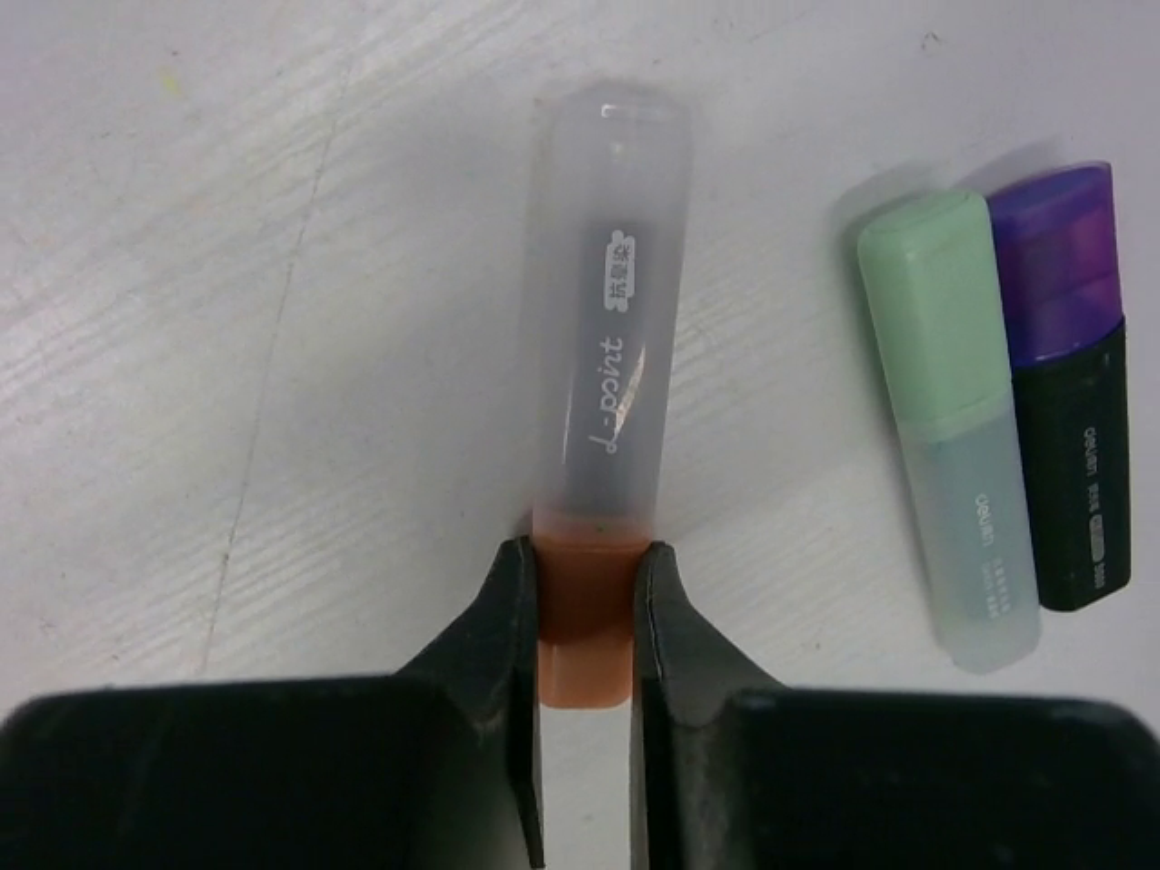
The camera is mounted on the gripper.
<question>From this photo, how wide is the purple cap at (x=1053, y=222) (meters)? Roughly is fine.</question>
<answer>0.02 m.</answer>
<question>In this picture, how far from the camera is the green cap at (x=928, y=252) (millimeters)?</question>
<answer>128 mm.</answer>
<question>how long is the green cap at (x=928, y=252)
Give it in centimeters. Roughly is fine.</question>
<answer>4 cm.</answer>
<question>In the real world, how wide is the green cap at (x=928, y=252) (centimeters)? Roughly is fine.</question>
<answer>2 cm.</answer>
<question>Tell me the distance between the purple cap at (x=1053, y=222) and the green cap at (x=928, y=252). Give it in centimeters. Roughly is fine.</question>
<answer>3 cm.</answer>
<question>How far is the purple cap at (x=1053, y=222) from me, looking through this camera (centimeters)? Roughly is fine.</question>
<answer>13 cm.</answer>
